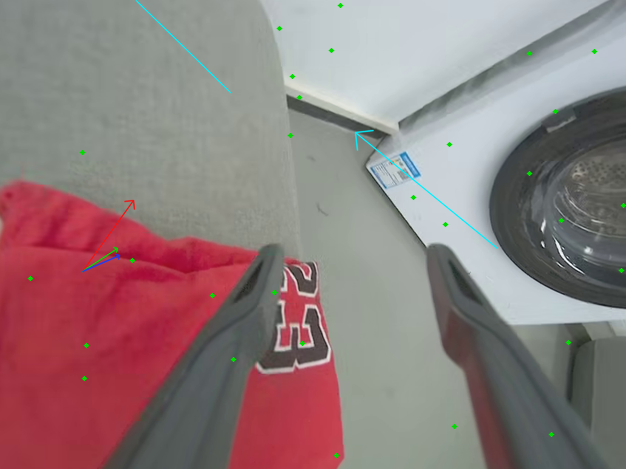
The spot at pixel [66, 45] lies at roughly 202 millimeters from the camera.
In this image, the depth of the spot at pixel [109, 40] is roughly 218 millimeters.
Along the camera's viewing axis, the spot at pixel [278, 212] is 267 millimeters out.
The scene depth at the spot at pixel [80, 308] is 144 millimeters.
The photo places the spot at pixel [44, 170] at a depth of 181 millimeters.
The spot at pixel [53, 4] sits 204 millimeters from the camera.
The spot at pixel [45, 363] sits 133 millimeters from the camera.
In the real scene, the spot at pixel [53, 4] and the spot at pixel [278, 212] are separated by 172 millimeters, point to point.
